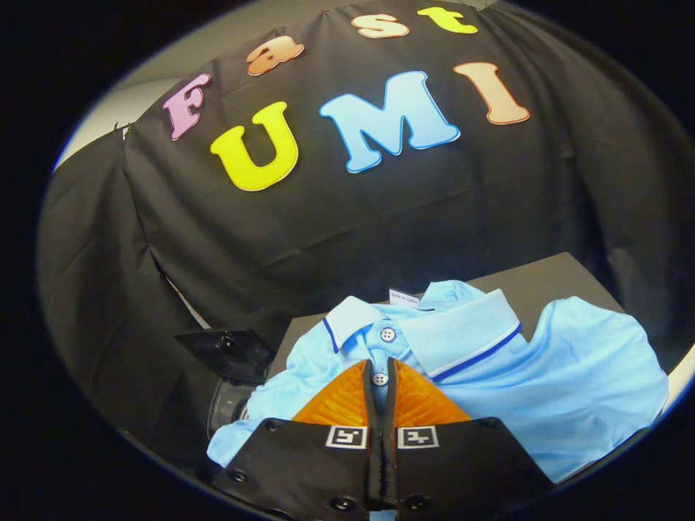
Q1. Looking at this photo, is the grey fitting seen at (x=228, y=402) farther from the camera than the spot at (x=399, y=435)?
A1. yes

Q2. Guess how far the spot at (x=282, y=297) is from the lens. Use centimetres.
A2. about 87.4 centimetres

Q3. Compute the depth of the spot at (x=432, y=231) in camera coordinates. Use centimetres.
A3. about 70.1 centimetres

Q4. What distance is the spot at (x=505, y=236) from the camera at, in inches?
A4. about 25.4 inches

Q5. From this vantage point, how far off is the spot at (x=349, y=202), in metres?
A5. about 0.711 metres

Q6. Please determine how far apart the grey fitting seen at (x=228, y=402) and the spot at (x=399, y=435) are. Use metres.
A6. about 0.712 metres

